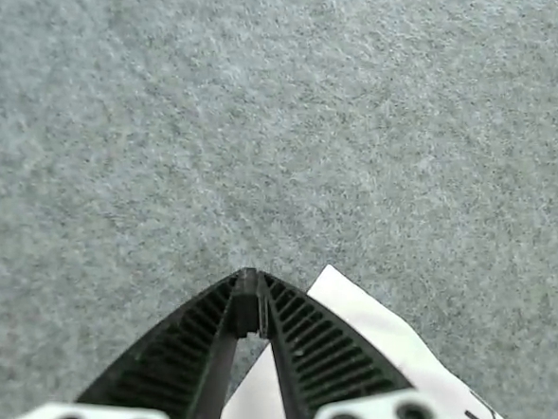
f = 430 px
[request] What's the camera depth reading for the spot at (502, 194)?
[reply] 191 mm
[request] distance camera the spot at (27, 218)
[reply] 145 mm
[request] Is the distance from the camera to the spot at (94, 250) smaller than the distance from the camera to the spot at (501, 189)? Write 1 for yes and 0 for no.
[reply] 1
